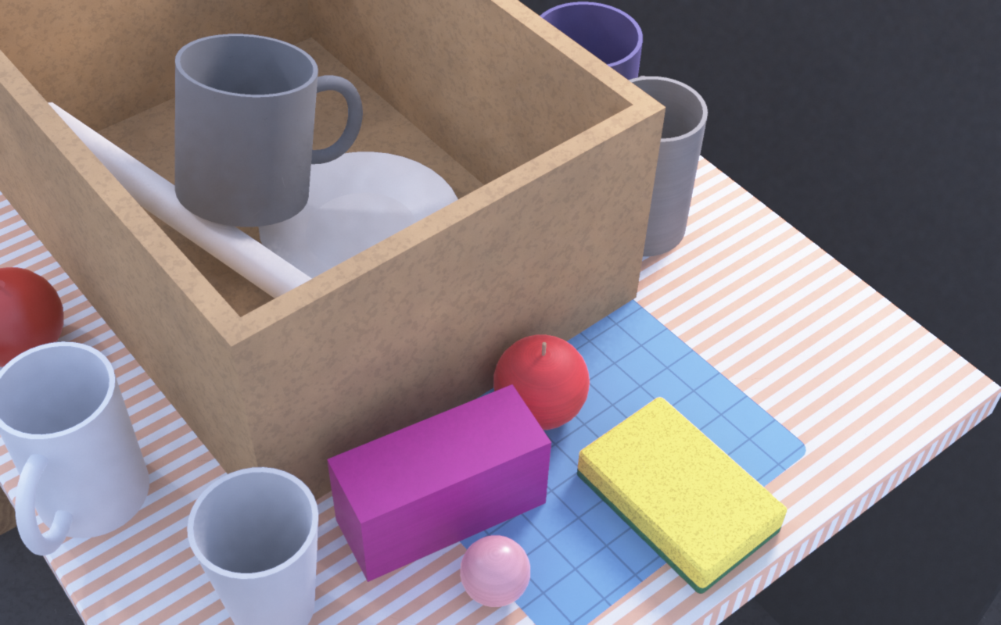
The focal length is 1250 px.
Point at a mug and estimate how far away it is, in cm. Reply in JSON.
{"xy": [75, 461], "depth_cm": 68.3}
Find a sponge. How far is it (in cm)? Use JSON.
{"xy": [680, 494], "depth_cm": 73.8}
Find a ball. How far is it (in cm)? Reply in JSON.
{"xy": [495, 571], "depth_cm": 68.6}
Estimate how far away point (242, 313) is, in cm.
85.2
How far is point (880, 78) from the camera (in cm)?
112.3
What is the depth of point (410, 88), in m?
0.961
